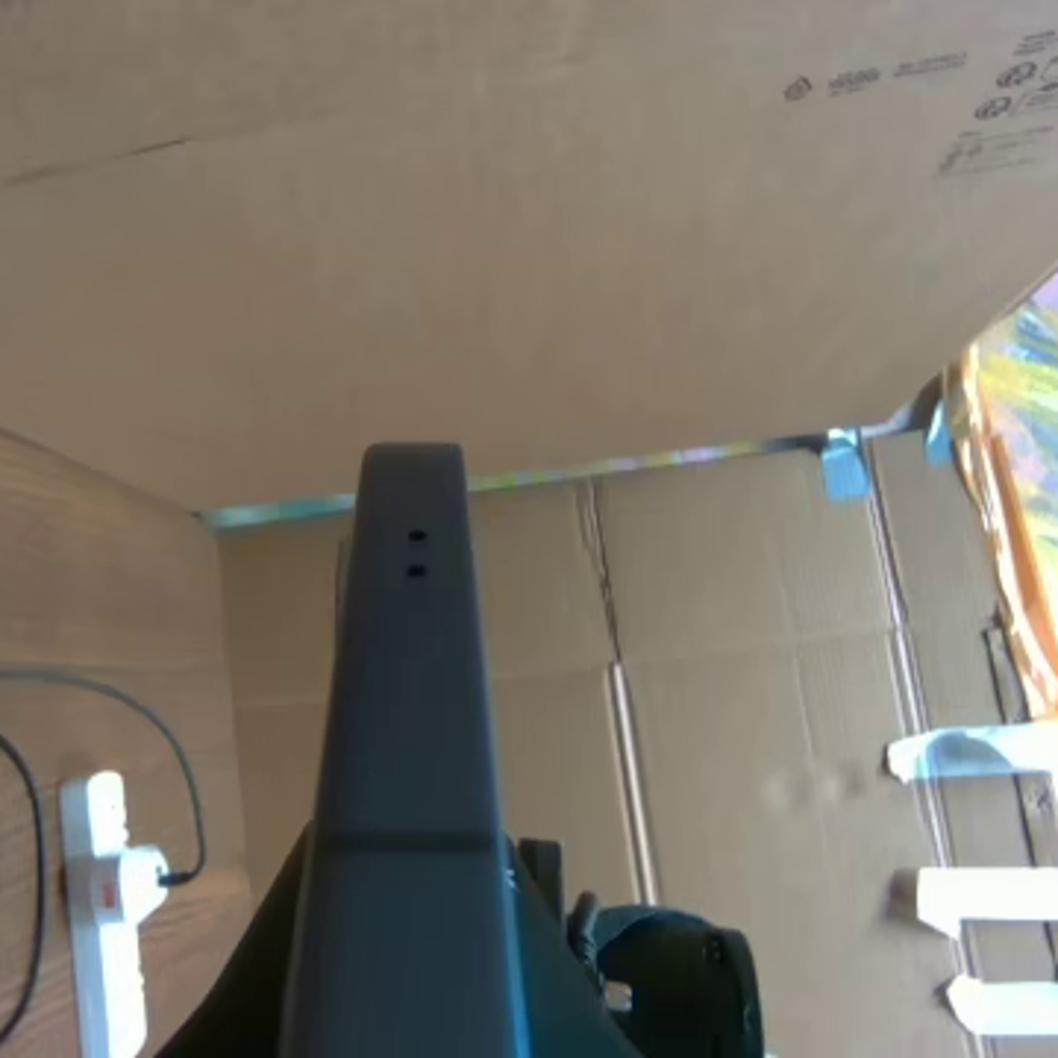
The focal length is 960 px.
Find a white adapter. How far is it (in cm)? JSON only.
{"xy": [116, 894], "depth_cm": 67.1}
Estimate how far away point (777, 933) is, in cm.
98.4
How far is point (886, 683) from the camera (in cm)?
100.1
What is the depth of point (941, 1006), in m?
0.951
